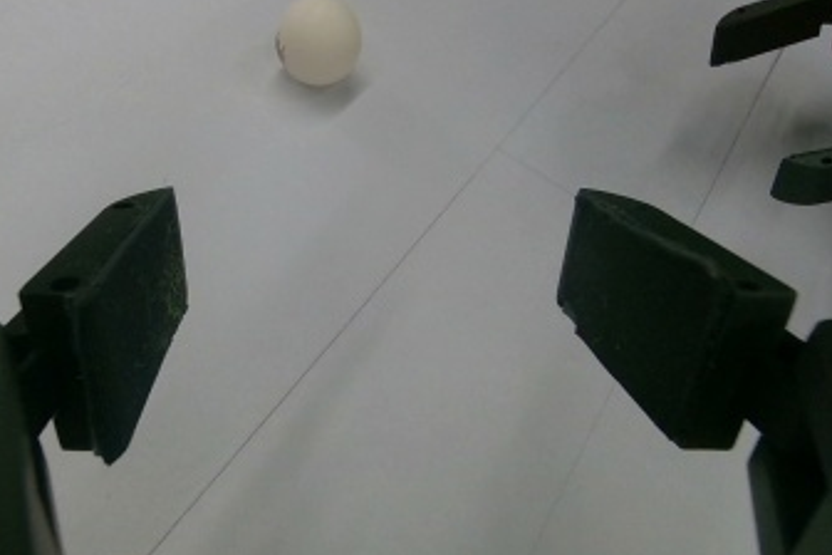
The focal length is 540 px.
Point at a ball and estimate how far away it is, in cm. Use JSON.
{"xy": [318, 40], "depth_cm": 23.4}
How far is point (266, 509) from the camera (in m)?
0.166
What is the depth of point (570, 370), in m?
0.202
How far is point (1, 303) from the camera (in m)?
0.190
